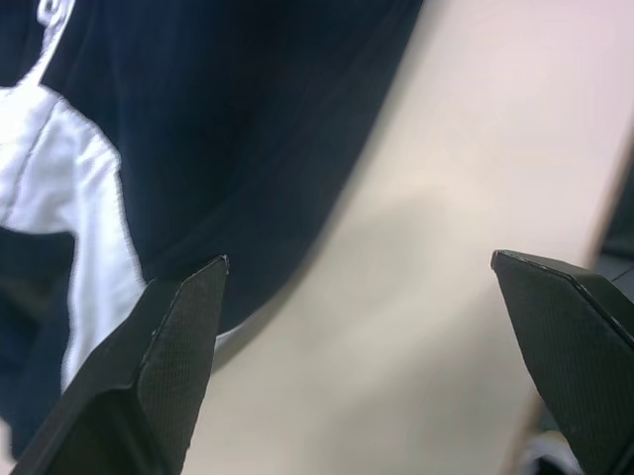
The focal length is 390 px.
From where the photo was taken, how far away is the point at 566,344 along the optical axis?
0.246ft

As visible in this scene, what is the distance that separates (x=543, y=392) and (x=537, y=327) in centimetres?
1.4

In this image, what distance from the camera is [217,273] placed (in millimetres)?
96

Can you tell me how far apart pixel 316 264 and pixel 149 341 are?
4.05 inches

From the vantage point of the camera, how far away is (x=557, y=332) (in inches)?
3.06

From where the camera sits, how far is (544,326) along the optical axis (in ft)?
0.268

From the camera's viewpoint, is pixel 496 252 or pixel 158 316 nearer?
pixel 158 316

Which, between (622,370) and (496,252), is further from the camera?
(496,252)

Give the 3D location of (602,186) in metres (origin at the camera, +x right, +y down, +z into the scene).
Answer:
(0.105, -0.019, 0.142)

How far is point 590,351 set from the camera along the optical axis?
6.8cm

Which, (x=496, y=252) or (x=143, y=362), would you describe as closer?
(x=143, y=362)

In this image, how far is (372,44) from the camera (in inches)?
4.96

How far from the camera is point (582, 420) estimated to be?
0.070 metres

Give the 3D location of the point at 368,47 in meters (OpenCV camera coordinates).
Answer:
(0.016, -0.062, 0.126)

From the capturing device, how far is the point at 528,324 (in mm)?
88

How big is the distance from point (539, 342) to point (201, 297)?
74 millimetres

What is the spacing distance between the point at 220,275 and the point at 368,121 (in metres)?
0.084

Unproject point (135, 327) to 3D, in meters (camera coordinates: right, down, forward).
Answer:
(-0.030, 0.015, 0.065)

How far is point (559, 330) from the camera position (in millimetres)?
77

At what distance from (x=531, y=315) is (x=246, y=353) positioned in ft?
0.398

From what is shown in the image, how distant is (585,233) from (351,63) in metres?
0.105
